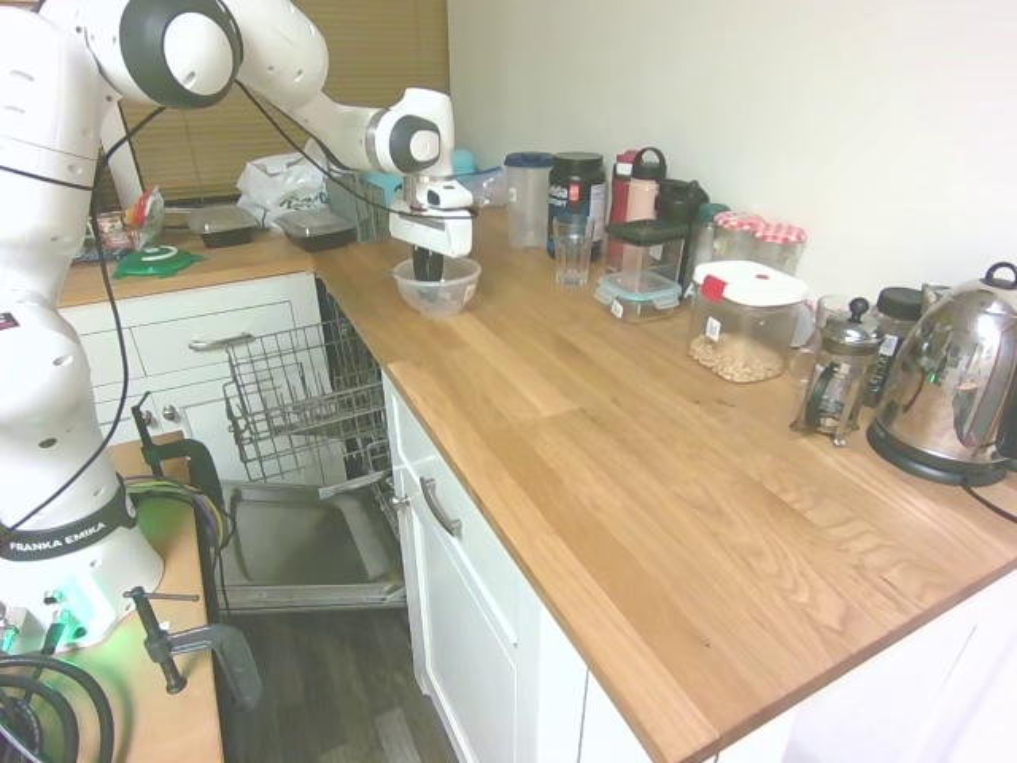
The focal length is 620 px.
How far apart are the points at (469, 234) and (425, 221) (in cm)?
9.2
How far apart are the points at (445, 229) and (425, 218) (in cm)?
6.2
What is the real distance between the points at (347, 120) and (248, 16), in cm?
29.3
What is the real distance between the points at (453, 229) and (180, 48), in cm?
50.1
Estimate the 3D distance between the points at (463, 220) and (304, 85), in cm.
33.6
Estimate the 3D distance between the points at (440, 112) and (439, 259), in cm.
24.0
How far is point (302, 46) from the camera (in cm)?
71.3
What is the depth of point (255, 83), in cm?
72.2
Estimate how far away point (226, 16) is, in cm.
59.3
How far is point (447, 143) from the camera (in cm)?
100.8
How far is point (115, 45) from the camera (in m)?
0.558
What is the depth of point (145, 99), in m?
0.608
